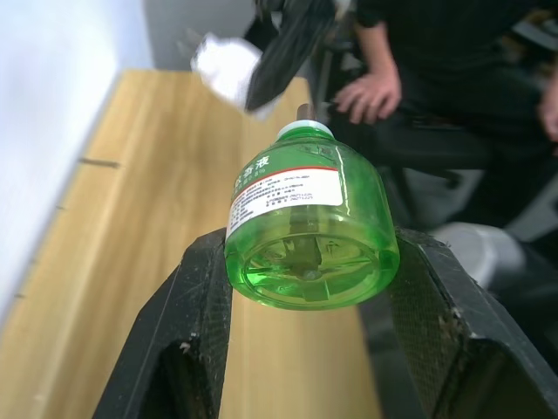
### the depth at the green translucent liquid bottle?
7.2 centimetres

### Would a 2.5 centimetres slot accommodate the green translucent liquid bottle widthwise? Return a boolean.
false

